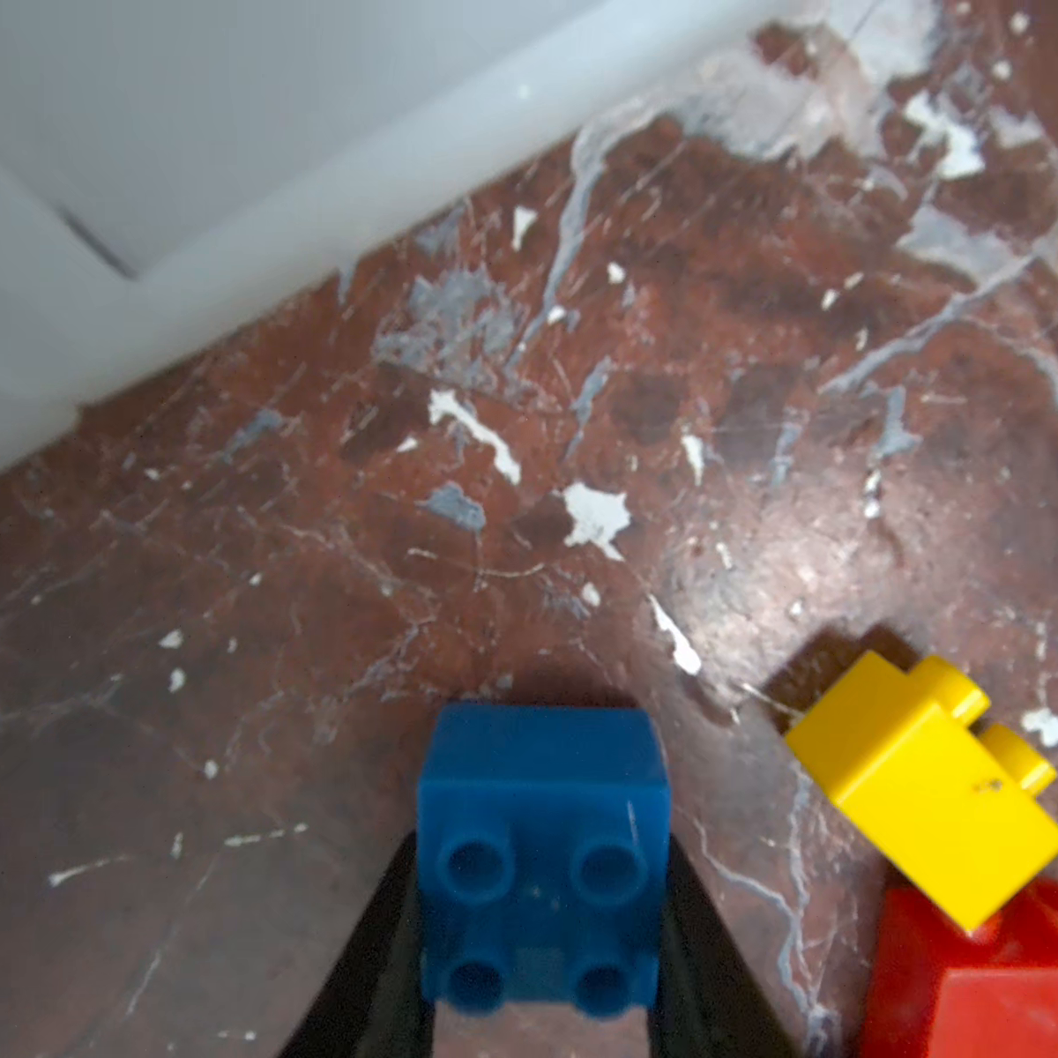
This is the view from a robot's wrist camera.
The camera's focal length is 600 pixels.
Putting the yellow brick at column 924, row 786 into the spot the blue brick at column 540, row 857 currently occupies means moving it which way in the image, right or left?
Left
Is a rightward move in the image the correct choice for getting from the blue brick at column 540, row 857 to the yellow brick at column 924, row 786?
Yes
